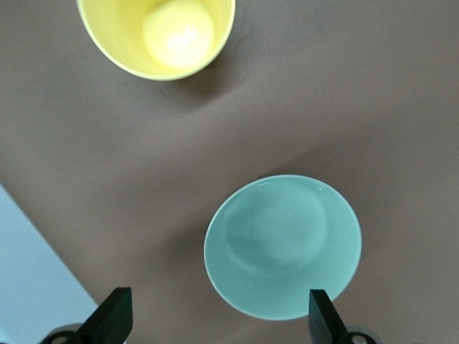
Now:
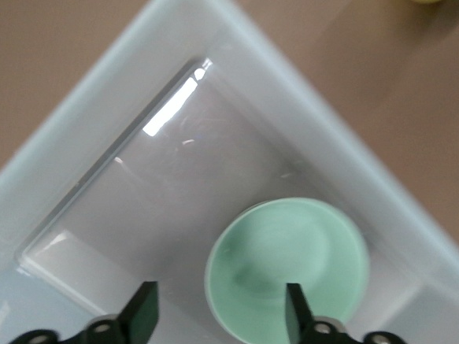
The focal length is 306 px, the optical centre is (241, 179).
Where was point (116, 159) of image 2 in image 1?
out of view
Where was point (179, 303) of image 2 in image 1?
out of view
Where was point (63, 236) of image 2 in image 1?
out of view
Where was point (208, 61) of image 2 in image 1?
out of view
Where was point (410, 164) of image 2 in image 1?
[129, 229]
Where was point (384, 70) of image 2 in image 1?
[113, 128]
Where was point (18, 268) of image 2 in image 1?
out of view
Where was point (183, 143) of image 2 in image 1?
out of view
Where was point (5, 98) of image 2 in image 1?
out of view
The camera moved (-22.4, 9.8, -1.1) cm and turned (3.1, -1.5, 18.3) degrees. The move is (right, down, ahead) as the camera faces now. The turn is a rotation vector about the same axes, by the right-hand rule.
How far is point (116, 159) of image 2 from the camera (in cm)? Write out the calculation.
In image 1: out of view, so can't triangulate
Estimated depth ≈ 24.2 cm
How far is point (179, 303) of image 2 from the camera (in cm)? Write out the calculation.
In image 1: out of view, so can't triangulate
Estimated depth ≈ 27.0 cm
